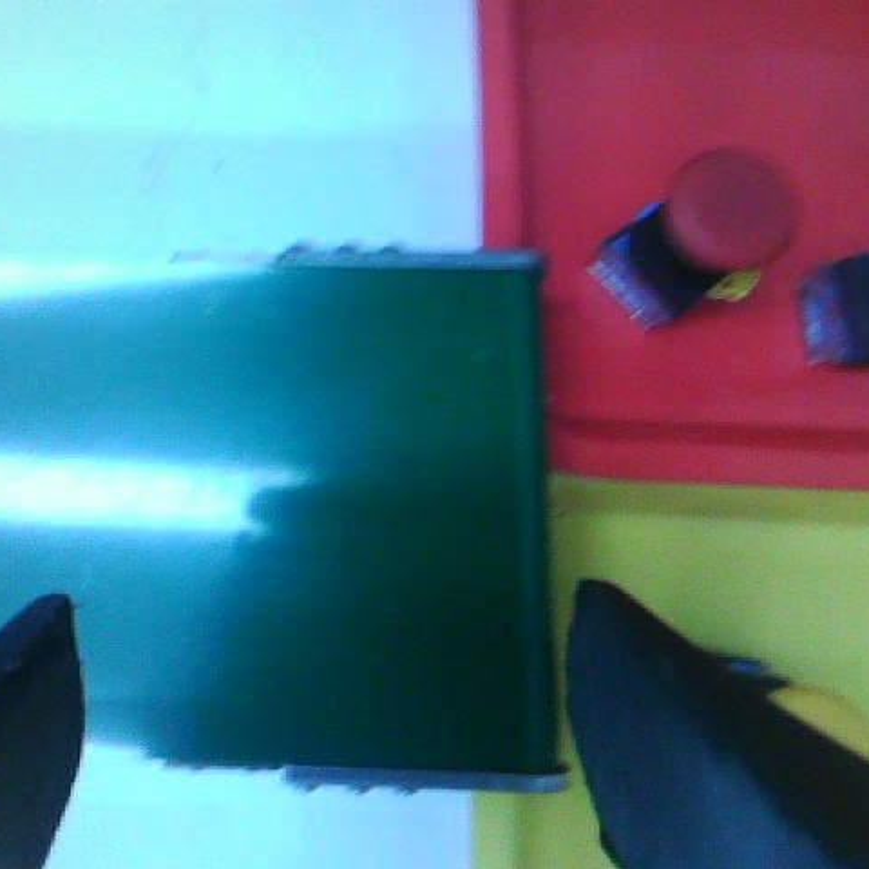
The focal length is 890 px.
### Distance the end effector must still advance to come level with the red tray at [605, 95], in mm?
267

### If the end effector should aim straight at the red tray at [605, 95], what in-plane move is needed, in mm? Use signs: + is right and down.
(104, -64)

